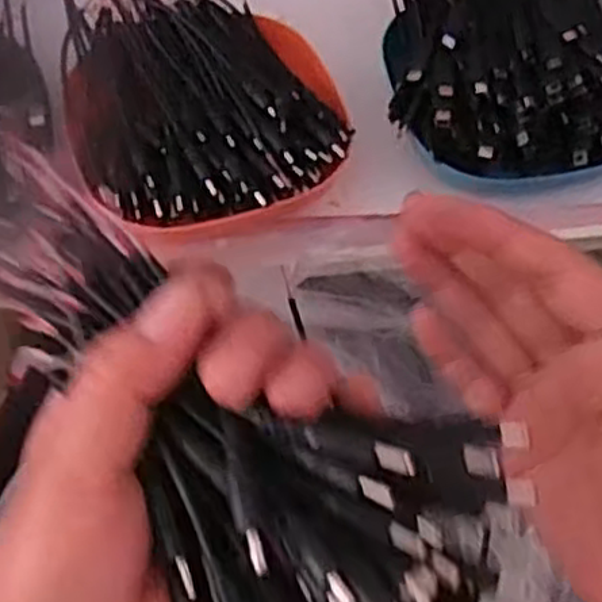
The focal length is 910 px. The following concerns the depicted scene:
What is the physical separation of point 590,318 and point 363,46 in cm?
28.2

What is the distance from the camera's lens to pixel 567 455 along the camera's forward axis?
1.030ft

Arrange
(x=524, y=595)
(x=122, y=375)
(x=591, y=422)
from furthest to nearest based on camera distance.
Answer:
(x=524, y=595)
(x=591, y=422)
(x=122, y=375)

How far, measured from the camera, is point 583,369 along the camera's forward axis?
30.9 centimetres

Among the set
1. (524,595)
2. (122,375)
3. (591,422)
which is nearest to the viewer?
(122,375)

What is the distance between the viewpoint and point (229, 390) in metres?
0.228

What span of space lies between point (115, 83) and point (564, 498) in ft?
0.960

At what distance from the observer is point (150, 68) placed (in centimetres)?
45.9

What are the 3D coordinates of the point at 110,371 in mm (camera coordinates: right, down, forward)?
(-47, 17, 227)

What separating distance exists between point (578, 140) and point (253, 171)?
16.3cm

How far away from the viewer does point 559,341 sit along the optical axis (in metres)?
0.316

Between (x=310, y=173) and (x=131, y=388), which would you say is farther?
(x=310, y=173)

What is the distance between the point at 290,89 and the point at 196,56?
0.054 meters

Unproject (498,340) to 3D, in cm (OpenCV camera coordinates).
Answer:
(7.2, 1.4, 32.7)

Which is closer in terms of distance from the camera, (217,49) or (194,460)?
(194,460)

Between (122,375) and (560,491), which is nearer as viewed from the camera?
(122,375)

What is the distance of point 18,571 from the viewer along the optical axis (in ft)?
0.748

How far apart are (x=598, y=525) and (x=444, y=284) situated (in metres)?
0.097

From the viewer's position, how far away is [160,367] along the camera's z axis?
229mm

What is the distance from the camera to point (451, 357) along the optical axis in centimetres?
33.8

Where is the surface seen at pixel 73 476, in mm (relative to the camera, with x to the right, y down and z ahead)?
(-55, 42, 224)

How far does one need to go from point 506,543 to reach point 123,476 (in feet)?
0.671

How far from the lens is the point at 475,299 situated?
1.073ft
